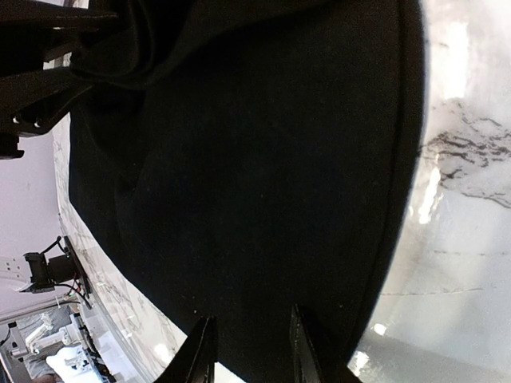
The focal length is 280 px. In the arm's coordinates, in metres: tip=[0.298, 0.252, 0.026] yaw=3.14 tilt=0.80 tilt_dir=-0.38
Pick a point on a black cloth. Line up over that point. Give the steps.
Black cloth: at (242, 165)
Going straight down, the gripper lands at: (270, 316)
Offset right in the image ~ -0.012 m
Offset up in the image ~ 0.059 m
Image right, in the arm's axes = (cos(yaw), sin(yaw)) = (cos(3.14), sin(3.14)) = (-1.000, 0.002)
Image up, in the arm's axes = (-sin(yaw), cos(yaw)) = (-0.002, -1.000)
Move = offset right * image right + offset up * image up = -0.012 * (-1.000, 0.002) + 0.059 * (-0.002, -1.000) = (0.012, -0.059) m
Target = tip + move = (0.298, 0.252) + (0.012, -0.059) = (0.310, 0.193) m
Distance to move = sqrt(0.012**2 + (-0.059)**2) = 0.060 m
Lined up before the move (within 0.02 m)? 0.060 >= 0.02, so no
